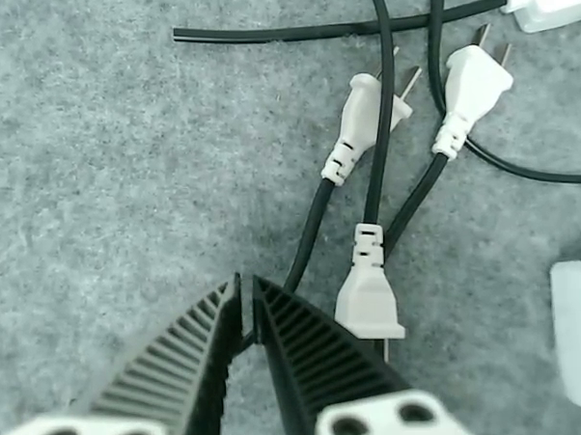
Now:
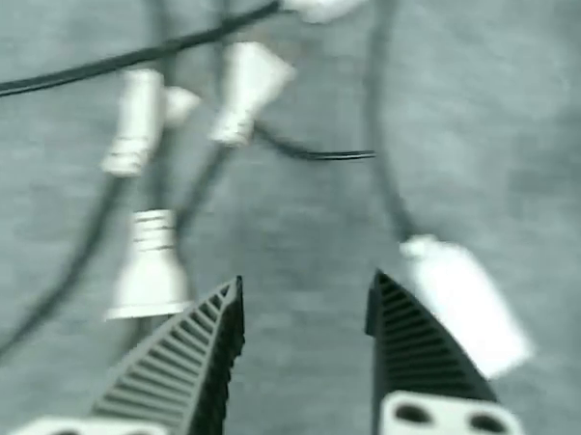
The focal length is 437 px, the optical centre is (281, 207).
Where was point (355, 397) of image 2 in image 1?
out of view
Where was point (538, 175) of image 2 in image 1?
out of view
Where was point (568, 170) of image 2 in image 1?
out of view
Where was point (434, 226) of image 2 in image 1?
out of view
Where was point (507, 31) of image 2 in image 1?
out of view
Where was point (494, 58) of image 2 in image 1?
out of view
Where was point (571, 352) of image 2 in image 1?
out of view
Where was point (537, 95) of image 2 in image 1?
out of view
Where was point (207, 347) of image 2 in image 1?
on the gripper
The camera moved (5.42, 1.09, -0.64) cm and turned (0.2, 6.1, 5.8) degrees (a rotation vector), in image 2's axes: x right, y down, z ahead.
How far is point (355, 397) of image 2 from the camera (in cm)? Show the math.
In image 1: out of view, so can't triangulate
Depth ≈ 15.6 cm
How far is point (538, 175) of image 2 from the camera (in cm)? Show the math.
In image 1: out of view, so can't triangulate
Depth ≈ 17.1 cm
